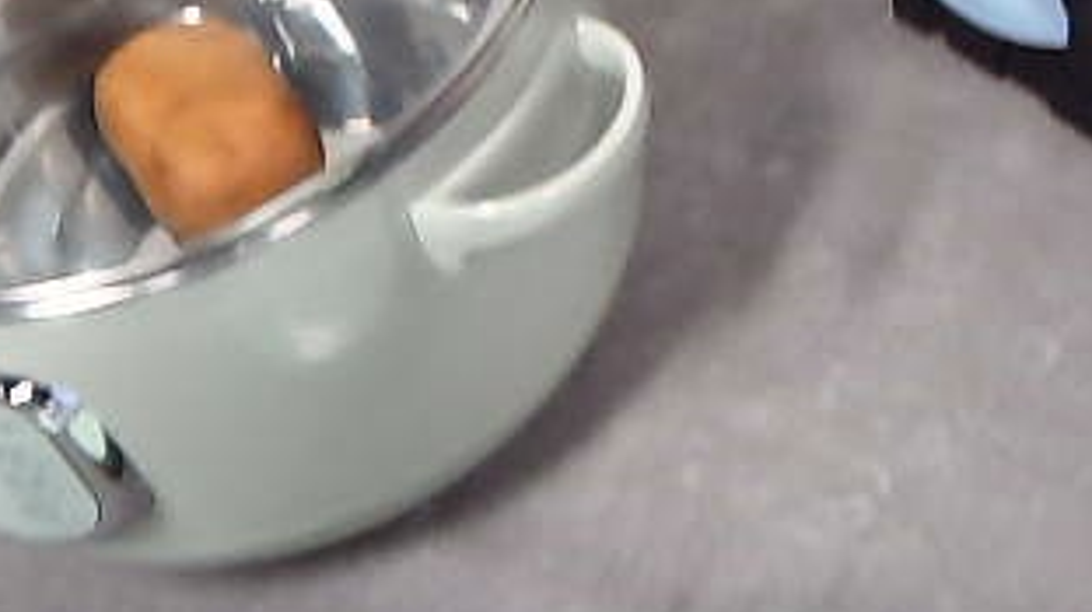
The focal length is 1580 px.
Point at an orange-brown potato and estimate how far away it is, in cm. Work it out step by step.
Pixel: (211, 131)
Edge pixels: (122, 166), (275, 75)
Span in the image = sqrt((275 - 122)^2 + (166 - 75)^2) = 178 px
Physical span: about 5.3 cm
Depth = focal length * physical span / span in the image = 1580 * 5.3 / 178 = 47.0 cm
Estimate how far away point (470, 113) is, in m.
0.383
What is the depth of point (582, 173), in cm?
37.2
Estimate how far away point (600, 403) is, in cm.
47.5
